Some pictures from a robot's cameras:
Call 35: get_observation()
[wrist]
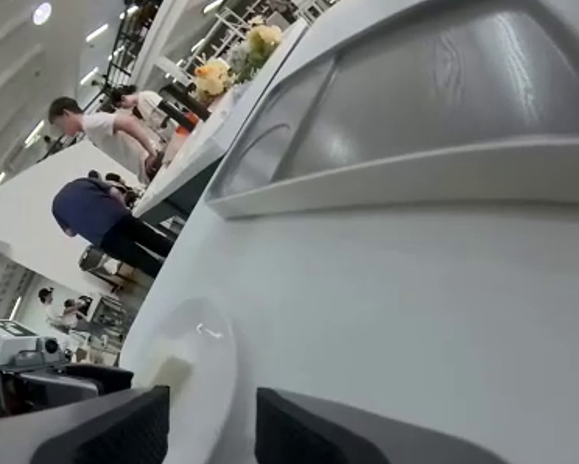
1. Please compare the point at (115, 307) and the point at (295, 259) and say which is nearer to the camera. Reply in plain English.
In the comparison between the point at (115, 307) and the point at (295, 259), the closer to the camera is the point at (295, 259).
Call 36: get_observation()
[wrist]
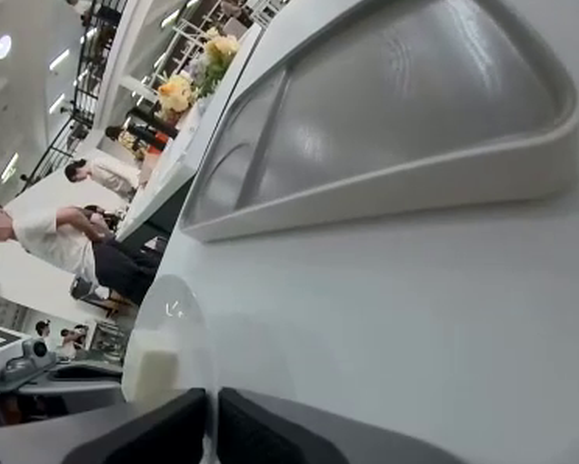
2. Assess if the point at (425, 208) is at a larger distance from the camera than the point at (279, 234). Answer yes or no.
No
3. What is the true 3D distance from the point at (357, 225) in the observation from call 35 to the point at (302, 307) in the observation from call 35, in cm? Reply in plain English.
In the real scene, the point at (357, 225) in the observation from call 35 and the point at (302, 307) in the observation from call 35 are separated by 6 cm, point to point.
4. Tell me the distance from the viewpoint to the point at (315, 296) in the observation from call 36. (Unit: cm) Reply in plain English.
In camera coordinates, the point at (315, 296) in the observation from call 36 has a depth of 13 cm.
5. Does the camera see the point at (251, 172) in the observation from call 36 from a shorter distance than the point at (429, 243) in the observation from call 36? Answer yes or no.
No
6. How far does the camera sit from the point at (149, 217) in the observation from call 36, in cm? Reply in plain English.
The camera sees the point at (149, 217) in the observation from call 36 at a depth of 66 cm.
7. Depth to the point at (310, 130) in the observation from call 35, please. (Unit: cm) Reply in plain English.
The point at (310, 130) in the observation from call 35 has a depth from the camera of 22 cm.
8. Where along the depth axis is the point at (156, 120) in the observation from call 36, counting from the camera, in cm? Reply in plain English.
The camera is separated from the point at (156, 120) in the observation from call 36 by 74 cm.
